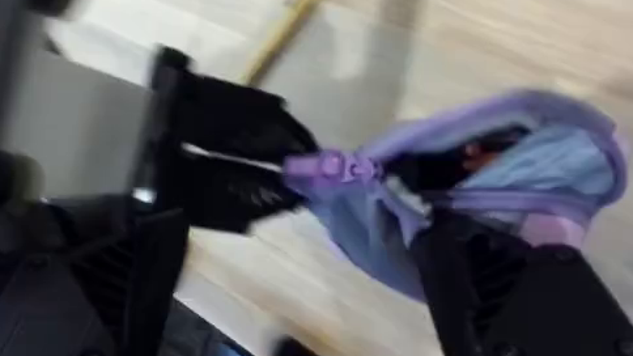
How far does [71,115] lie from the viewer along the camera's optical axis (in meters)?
0.187

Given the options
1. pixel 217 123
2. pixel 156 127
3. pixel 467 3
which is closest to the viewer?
pixel 156 127

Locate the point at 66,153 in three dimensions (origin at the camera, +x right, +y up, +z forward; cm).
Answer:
(-10.1, 1.0, 18.9)

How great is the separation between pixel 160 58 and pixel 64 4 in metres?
0.100

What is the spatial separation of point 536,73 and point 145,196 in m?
0.241

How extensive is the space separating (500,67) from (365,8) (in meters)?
0.102

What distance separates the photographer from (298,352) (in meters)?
0.403

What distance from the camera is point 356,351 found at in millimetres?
387

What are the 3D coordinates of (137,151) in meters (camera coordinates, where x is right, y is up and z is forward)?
(-0.090, 0.013, 0.236)

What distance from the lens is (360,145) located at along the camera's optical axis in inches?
14.19

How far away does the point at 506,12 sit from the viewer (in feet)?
0.991

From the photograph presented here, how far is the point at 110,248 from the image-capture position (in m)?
0.144

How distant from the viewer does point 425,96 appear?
333mm

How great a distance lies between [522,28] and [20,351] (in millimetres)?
303

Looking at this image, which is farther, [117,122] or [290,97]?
[290,97]

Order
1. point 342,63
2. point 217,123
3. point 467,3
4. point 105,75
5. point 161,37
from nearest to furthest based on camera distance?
point 105,75 < point 217,123 < point 467,3 < point 342,63 < point 161,37

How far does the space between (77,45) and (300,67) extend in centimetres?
26.8

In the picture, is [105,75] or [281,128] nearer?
[105,75]

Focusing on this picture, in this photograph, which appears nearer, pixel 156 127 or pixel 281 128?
pixel 156 127

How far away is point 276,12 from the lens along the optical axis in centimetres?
37.7

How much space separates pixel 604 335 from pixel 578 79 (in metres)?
0.219

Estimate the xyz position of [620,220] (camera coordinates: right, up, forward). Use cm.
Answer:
(17.9, -2.5, 29.0)

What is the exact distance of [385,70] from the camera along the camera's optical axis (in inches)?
13.50
